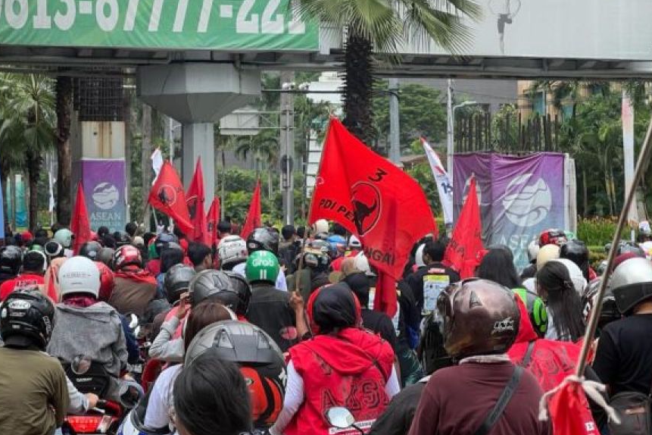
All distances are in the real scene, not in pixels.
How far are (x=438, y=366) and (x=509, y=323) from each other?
4.37ft

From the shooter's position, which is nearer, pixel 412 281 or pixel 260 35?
pixel 412 281

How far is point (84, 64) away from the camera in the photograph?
29.5 m

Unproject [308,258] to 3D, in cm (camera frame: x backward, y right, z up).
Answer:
(-1403, -16, -38)

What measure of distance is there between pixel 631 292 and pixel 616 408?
597 millimetres

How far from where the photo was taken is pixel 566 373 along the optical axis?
642 cm

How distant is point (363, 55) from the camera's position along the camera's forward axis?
2428 cm

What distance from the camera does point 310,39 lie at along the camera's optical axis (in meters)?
29.2

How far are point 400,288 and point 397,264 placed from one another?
1.46 meters

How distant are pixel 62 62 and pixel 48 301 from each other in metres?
22.3

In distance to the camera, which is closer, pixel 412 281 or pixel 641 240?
pixel 412 281

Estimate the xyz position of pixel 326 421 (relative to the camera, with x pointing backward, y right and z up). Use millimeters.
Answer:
(-7051, 0, -936)

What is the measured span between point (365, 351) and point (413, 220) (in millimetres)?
3969

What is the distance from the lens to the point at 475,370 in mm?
4992

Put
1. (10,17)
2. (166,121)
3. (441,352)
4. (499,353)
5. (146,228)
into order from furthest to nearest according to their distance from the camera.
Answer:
(166,121)
(146,228)
(10,17)
(441,352)
(499,353)

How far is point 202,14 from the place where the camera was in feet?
93.4

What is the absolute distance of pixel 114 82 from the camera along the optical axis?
39482 millimetres

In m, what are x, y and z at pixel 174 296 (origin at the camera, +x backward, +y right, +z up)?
(-9.85, -0.97, -0.51)

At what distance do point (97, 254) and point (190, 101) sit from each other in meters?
15.5

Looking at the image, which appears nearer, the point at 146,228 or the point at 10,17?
the point at 10,17

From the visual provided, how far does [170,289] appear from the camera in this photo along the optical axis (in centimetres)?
982

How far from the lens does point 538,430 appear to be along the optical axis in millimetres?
4964

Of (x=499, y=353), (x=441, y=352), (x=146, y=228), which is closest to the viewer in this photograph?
(x=499, y=353)
